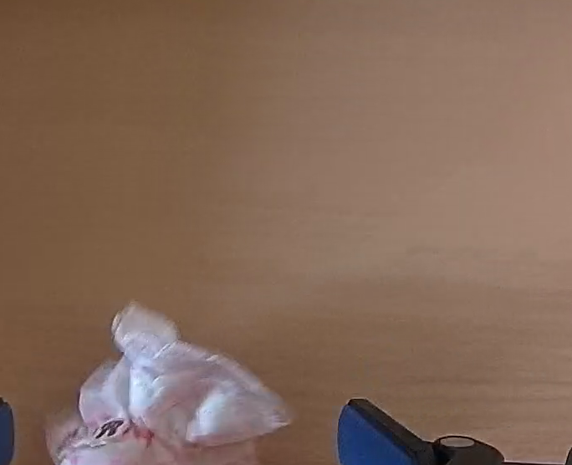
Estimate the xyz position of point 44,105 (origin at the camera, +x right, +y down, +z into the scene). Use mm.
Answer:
(-97, -53, 243)

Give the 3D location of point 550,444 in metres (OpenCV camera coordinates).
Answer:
(0.097, 0.073, 0.205)

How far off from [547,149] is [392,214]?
6.9cm

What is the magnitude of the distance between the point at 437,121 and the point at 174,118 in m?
0.10

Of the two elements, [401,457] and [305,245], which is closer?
[401,457]

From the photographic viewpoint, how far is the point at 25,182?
23.5 cm

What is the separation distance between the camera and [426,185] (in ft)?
0.75

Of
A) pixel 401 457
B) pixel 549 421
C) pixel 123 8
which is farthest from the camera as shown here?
pixel 123 8

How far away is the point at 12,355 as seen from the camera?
219 millimetres

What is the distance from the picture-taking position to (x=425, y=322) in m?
0.22

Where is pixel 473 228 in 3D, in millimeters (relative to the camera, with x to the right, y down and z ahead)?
(69, -2, 224)

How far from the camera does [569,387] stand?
20.9 centimetres

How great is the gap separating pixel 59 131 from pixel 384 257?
13.5cm

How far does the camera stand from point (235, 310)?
0.22 meters

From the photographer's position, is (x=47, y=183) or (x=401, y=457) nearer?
(x=401, y=457)

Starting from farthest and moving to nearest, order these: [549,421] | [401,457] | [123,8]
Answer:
1. [123,8]
2. [549,421]
3. [401,457]

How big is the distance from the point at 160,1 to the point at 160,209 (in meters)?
0.09

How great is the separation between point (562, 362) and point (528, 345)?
0.01 meters

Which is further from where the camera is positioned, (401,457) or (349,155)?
(349,155)

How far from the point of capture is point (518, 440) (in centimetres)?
20.6

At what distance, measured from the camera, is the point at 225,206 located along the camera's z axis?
230 mm

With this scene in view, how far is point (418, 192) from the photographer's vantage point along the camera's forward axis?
8.98 inches
